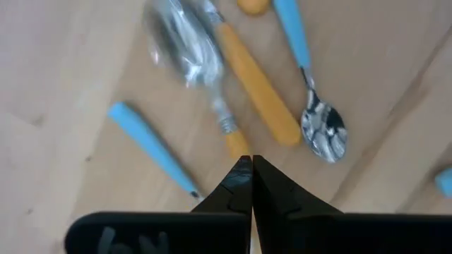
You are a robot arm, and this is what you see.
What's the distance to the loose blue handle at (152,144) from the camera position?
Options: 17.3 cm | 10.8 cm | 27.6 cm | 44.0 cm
17.3 cm

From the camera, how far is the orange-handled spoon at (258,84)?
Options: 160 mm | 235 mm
160 mm

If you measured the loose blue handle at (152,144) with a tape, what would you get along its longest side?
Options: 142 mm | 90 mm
90 mm

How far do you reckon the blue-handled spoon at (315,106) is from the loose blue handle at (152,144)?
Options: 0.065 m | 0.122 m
0.122 m

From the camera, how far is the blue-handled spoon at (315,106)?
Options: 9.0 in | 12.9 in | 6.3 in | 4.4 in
6.3 in

